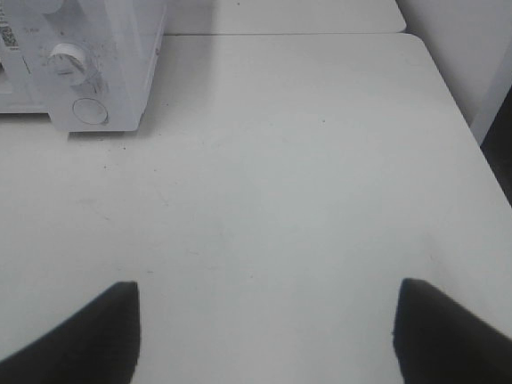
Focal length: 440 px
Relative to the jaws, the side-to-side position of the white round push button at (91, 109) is 7.3 inches to the left.
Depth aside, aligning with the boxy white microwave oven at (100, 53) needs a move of 6.2 inches to the left and 1.8 inches up.
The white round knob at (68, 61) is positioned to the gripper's left.
